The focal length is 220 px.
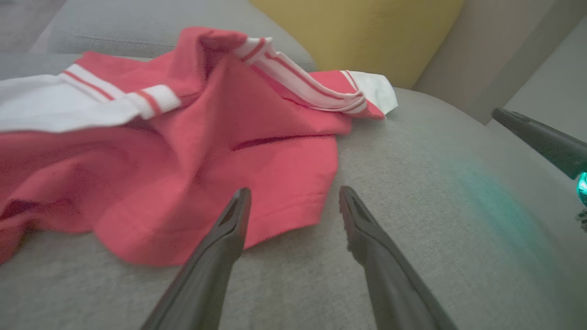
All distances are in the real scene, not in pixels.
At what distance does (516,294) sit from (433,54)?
69.7 cm

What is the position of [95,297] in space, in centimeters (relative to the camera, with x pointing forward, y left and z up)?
(9.0, 8.3, -5.2)

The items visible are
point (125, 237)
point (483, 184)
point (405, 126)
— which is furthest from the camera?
point (405, 126)

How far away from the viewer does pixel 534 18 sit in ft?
1.51

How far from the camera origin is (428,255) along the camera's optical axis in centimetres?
16.0

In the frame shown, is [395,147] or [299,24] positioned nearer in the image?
[395,147]

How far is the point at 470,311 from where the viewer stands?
14.2 centimetres

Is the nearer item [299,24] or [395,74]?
[395,74]

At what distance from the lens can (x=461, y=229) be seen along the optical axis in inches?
7.55

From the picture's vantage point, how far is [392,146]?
0.25 m

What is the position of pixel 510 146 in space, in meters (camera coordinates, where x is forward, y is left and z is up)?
(0.421, -0.426, 0.055)

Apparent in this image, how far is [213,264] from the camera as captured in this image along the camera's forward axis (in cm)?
6.7

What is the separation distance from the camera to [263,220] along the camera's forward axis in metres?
0.12

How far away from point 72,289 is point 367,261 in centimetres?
12.1

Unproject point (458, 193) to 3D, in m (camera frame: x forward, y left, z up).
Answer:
(0.230, -0.174, -0.019)

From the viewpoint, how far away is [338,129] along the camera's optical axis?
20.6 centimetres

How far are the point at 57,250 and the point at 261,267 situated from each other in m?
0.10

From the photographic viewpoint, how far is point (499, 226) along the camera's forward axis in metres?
0.22

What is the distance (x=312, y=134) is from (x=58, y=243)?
0.537 feet

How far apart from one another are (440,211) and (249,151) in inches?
6.91

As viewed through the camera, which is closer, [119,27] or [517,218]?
[517,218]

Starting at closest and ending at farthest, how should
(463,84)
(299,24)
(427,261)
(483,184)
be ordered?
1. (427,261)
2. (483,184)
3. (463,84)
4. (299,24)

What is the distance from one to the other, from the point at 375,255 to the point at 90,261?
0.401 ft
